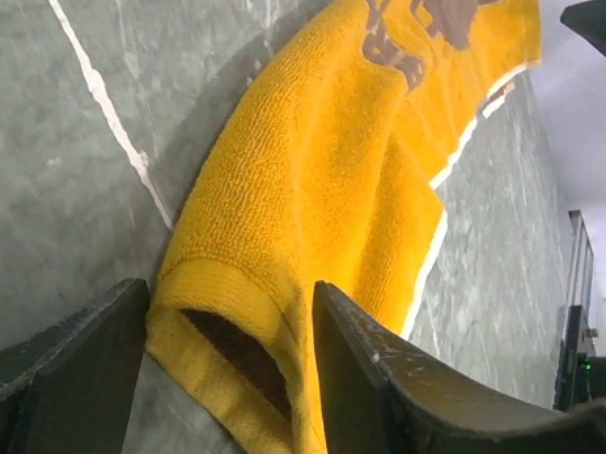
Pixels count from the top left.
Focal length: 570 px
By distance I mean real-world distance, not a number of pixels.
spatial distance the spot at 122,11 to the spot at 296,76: 2.6 in.
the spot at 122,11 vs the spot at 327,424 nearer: The spot at 327,424.
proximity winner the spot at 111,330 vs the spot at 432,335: The spot at 111,330.
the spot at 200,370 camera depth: 6.2 in.
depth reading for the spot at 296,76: 8.0 in.
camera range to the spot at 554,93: 28.0 in.
